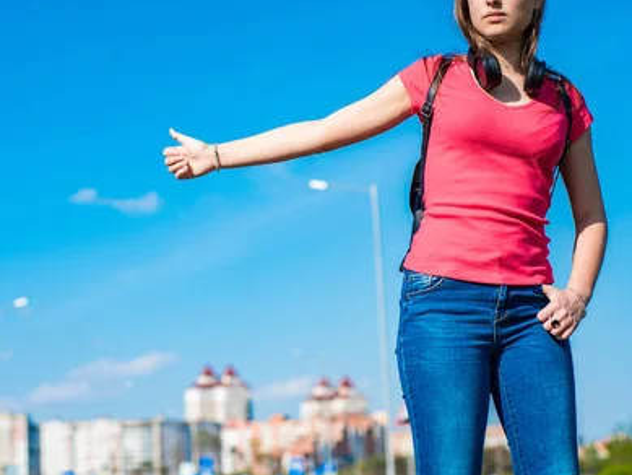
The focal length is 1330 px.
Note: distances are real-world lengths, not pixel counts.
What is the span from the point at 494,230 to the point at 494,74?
37cm

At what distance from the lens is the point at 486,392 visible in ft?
9.98

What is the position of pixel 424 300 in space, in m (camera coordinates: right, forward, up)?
(0.25, 3.05, -0.14)

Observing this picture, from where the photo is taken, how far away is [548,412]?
2990 millimetres

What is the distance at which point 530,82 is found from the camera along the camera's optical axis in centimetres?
319

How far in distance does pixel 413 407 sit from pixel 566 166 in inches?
29.7

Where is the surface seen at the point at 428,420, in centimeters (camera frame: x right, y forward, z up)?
(25, 304, -41)

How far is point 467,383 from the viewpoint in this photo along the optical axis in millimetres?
2996

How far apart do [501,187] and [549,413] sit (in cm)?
52

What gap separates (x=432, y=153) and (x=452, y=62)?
9.5 inches

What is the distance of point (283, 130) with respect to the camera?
131 inches

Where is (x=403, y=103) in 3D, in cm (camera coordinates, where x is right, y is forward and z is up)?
(21, 325, 33)

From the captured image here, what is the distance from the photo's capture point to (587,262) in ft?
10.9

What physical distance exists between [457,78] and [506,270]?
0.49 meters

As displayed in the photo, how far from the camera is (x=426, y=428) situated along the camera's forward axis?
9.99ft

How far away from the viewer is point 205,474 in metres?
55.6

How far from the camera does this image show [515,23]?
10.6 ft

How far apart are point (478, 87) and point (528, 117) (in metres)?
0.14
